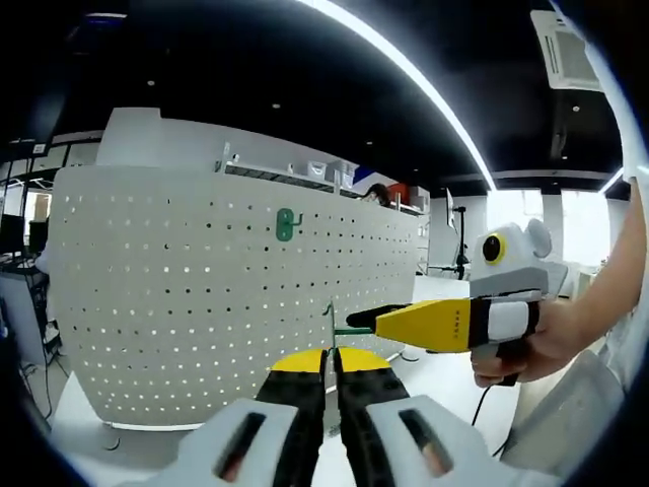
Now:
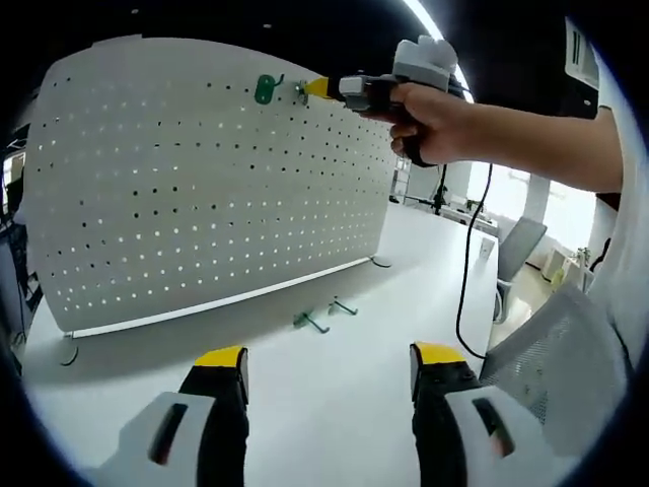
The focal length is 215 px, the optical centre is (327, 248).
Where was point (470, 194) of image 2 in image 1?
hidden
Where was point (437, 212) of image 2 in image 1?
[460, 276]
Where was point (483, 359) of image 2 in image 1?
[506, 435]
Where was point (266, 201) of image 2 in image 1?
[298, 332]
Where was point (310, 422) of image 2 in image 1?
out of view
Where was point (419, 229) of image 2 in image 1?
hidden
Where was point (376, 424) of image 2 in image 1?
out of view
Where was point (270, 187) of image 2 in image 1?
[300, 319]
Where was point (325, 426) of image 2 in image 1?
out of view
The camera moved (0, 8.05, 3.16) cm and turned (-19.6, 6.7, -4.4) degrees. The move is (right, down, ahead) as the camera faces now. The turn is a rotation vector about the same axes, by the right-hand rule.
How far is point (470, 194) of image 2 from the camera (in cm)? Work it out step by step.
Match in image 1: hidden, so can't triangulate
Depth by eye ≈ 417.2 cm
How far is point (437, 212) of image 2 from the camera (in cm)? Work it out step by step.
Match in image 1: (460, 276)
Lens distortion: too large to triangulate
Depth by eye ≈ 214.5 cm
